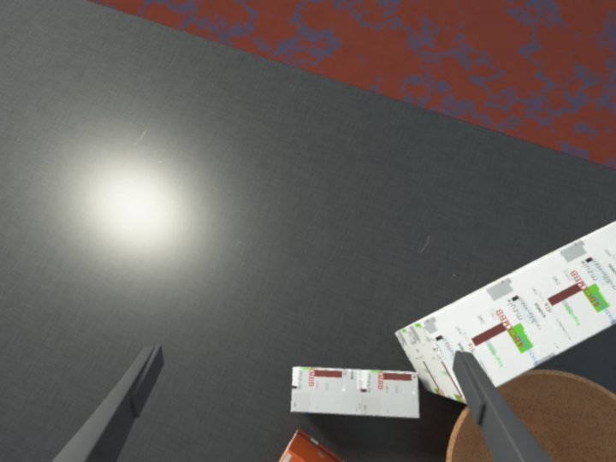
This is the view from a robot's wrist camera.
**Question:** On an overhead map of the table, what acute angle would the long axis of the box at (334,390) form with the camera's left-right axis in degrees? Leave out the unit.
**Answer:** 2

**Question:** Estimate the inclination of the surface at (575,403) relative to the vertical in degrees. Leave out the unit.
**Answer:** 29

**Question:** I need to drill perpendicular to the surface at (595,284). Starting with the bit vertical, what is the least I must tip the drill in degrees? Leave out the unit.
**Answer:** 0

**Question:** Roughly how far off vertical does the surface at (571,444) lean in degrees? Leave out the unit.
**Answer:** 36

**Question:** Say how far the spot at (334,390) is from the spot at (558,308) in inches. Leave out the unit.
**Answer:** 6.3

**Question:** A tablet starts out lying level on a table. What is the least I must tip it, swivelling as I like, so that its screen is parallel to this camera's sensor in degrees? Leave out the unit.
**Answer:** 17

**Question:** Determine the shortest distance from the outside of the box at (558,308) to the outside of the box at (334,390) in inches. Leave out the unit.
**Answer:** 0.2

